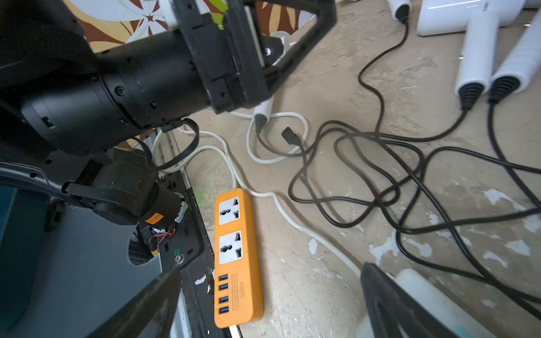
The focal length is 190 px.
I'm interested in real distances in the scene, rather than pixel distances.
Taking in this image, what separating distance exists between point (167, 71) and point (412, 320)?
17.0cm

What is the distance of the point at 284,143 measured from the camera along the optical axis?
0.348 metres

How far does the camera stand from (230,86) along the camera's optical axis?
12.1 centimetres

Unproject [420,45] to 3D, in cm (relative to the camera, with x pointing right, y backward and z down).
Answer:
(27.5, -34.4, -20.9)

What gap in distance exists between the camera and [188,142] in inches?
18.11

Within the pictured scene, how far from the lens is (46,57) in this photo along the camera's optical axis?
9.5cm

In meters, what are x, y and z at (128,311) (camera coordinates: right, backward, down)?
(-0.049, -0.065, 0.046)

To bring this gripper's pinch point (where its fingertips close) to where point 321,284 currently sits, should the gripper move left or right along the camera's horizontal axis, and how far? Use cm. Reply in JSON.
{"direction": "right", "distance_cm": 6.0}

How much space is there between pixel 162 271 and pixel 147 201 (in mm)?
108

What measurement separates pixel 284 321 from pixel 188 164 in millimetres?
330

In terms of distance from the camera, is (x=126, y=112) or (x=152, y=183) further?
(x=152, y=183)

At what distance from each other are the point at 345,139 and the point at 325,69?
0.184m

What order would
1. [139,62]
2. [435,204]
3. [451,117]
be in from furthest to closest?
[451,117] > [435,204] > [139,62]

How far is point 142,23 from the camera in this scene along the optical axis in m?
0.411

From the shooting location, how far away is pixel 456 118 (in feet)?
0.843

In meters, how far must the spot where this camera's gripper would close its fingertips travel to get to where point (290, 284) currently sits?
0.161

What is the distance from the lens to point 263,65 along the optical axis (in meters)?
0.109

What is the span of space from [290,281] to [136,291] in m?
0.255

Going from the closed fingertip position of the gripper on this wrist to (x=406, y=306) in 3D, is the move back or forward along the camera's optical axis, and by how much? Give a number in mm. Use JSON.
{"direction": "back", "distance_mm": 29}

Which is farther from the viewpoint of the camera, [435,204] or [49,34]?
[435,204]

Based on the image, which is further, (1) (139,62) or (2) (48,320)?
(2) (48,320)

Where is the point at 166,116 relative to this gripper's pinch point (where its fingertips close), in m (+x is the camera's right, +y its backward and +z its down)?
(-0.077, -0.046, -0.087)

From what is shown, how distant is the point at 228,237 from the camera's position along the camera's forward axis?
10.22 inches

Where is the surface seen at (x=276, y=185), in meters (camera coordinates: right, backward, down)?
(0.012, -0.309, 0.026)

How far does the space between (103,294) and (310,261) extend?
35.8 cm

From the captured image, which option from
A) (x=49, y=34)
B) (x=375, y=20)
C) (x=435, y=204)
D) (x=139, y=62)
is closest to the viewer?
(x=49, y=34)

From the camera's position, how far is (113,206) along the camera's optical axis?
9.22 inches
